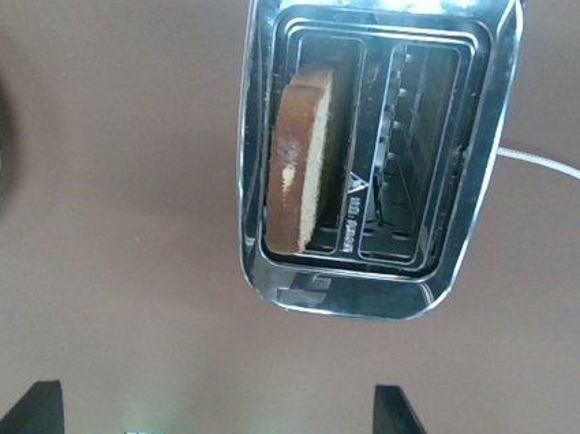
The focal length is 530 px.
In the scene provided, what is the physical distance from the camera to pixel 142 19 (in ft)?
1.553

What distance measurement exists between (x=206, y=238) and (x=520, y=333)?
35.6 cm

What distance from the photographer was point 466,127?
314 millimetres

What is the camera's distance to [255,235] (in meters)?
0.355

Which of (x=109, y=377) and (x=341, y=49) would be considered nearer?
(x=341, y=49)

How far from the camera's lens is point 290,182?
27.7cm

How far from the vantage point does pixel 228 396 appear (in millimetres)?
674

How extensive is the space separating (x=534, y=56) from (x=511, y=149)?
0.277ft

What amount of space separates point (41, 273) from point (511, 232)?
0.524 meters

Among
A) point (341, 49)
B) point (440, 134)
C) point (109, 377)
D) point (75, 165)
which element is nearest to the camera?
point (341, 49)

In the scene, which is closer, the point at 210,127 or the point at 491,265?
the point at 210,127

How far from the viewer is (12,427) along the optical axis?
0.120 m

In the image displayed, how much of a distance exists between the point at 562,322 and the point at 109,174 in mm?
506

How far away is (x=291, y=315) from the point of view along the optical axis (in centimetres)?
60.8

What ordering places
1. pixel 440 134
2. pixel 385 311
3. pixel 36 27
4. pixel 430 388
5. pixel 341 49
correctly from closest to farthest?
pixel 341 49, pixel 440 134, pixel 385 311, pixel 36 27, pixel 430 388

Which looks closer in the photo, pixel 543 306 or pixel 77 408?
pixel 543 306

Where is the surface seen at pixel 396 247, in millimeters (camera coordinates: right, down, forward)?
(72, 21, 366)

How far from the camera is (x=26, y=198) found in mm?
571

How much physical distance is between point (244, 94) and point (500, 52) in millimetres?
145

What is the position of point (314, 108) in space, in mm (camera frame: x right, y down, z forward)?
(12, -56, 271)

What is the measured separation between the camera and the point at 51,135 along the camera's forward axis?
53.4 cm

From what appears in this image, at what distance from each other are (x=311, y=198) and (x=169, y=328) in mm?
390

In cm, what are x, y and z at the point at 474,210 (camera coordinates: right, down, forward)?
(11.5, -0.4, 33.8)
